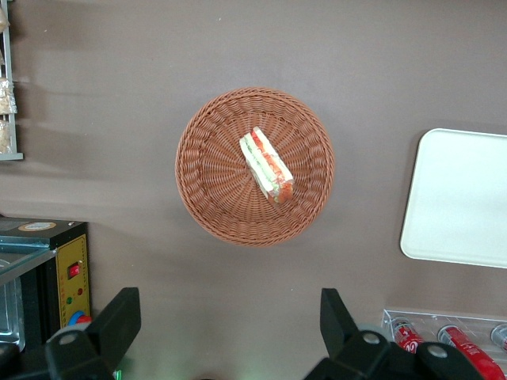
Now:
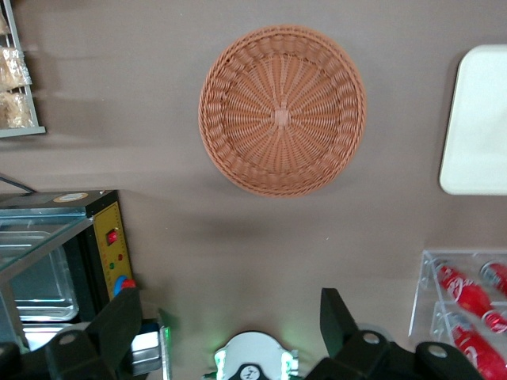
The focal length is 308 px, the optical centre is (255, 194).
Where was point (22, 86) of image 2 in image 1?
[7, 114]
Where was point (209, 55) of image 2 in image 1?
[193, 105]
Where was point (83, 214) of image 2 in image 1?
[46, 245]
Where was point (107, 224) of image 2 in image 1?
[71, 257]
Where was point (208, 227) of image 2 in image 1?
[175, 268]
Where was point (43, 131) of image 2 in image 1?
[20, 157]
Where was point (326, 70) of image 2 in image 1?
[300, 131]
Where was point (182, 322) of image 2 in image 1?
[137, 365]
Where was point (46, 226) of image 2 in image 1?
[5, 255]
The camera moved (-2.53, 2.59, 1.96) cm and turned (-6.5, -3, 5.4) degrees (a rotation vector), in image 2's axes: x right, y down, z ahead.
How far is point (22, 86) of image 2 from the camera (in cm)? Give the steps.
In image 1: (7, 114)
Lens distortion: small
Corrected for the turn = (7, 114) rotated by (6.5, 3, -5.4) degrees = (17, 103)
Shift in y = 103 - 86 = 17 px
Pixels from centre = 103 - 194 = -91 px
Depth = (focal length * move down - pixels from centre * move ahead) / shift = (308 * 2.59 - (-91) * 1.96) / 17 = (797.72 - (-178.36)) / 17 = 976.08 / 17 = 57.4 cm
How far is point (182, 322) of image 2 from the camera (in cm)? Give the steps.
In image 1: (137, 365)
Lens distortion: small
Corrected for the turn = (137, 365) rotated by (6.5, 3, -5.4) degrees = (175, 328)
Shift in x = 175 - 182 = -7 px, too small to triangulate
Depth by eye ~ 73.8 cm
